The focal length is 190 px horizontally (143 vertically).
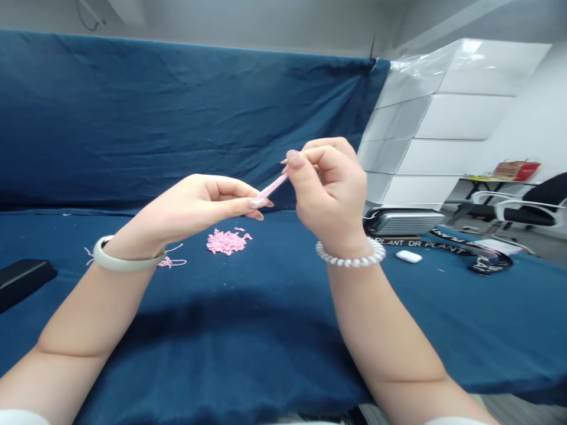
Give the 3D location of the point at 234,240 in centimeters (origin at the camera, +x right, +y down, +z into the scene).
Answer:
(-13.5, 10.6, 50.3)

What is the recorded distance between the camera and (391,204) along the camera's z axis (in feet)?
2.410

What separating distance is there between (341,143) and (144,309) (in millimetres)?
395

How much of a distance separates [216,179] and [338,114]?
694mm

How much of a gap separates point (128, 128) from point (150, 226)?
603 millimetres

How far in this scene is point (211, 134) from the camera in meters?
0.562

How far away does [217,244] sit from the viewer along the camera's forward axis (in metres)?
0.466

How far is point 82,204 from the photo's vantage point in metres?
0.567

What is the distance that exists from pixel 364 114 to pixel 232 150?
465 millimetres

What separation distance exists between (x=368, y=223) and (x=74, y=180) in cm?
101.6

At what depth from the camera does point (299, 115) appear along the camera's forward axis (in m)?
0.639

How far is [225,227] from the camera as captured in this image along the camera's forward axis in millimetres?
597

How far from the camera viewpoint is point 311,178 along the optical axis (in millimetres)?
157

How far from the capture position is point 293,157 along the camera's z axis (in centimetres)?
15.3

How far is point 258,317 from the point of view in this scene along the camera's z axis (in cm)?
28.6

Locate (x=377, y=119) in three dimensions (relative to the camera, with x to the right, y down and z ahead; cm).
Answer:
(28.9, -39.8, 69.3)

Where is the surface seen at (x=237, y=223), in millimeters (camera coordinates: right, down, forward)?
(-165, 53, 651)
